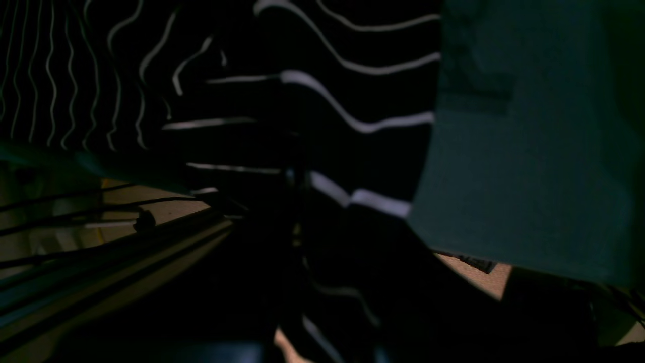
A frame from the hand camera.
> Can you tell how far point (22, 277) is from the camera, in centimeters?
I'd estimate 19.3 centimeters.
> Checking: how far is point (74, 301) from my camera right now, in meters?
Somewhere near 0.191 meters.
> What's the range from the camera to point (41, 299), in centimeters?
Approximately 18.1 centimeters.
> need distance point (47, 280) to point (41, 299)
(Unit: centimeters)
I'd say 1.7 centimeters.
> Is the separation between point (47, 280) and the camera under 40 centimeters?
Yes.
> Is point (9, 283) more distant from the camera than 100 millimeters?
Yes.
